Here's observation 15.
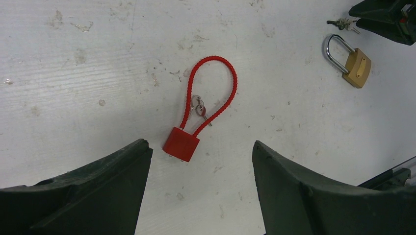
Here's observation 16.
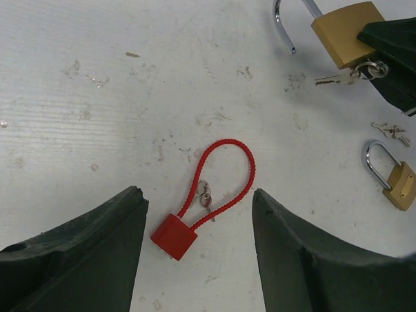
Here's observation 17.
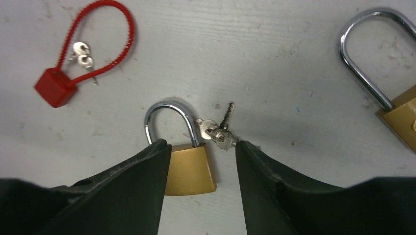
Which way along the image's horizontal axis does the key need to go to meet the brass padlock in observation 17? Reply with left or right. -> right
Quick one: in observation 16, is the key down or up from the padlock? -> up
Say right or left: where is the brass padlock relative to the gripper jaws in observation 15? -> right
